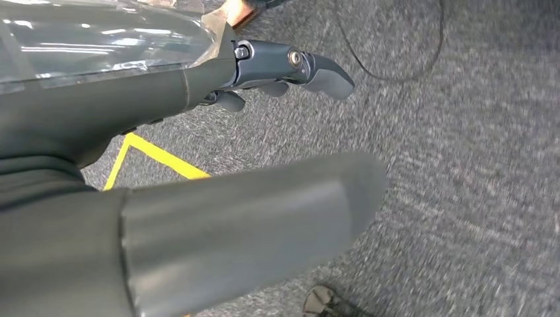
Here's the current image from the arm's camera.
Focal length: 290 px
I'd like the distance from the camera to point (556, 105). (Unit: inches) Answer: 11.8 inches
